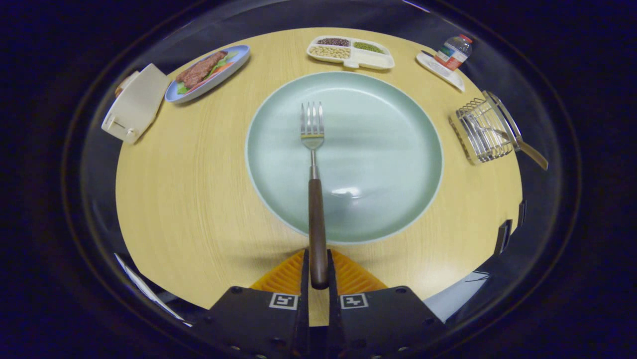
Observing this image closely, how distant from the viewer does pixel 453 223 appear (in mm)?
156

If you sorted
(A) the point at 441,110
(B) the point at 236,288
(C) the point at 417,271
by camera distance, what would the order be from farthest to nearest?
(A) the point at 441,110 > (C) the point at 417,271 > (B) the point at 236,288

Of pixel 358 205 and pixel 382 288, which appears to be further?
pixel 358 205

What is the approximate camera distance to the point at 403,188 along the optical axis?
15.7 cm

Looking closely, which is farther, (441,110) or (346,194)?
(441,110)

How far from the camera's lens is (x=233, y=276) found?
135 millimetres

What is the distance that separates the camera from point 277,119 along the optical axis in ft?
0.518

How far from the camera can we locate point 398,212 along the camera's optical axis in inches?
5.84

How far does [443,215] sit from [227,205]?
0.259 meters

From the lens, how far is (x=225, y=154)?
0.161 metres

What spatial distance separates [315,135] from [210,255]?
0.674 feet

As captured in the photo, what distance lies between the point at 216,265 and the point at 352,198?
0.612 ft

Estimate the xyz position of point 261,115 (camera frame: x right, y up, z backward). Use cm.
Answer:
(-6.4, 7.9, -14.3)

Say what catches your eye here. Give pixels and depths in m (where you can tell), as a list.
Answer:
- holder (481, 132)
- fork (314, 189): 0.137 m

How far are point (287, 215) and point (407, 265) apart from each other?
153 millimetres

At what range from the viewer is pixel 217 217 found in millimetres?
148

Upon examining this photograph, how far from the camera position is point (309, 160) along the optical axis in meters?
0.159

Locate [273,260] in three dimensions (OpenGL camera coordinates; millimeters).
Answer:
(-51, -92, -142)
